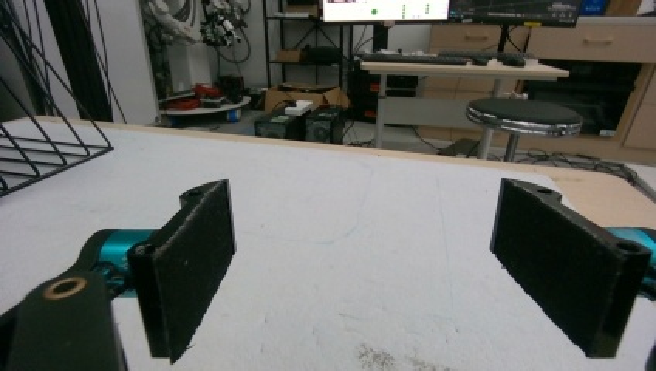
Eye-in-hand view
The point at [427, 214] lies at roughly 12 in from the camera.
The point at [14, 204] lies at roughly 12 in from the camera.
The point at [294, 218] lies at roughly 12 in from the camera.
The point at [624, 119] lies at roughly 86 in from the camera.
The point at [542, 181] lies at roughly 15 in from the camera.
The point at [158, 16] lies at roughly 96 in from the camera.
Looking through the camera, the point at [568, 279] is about 3 in away.
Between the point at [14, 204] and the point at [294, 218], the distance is 10 in.
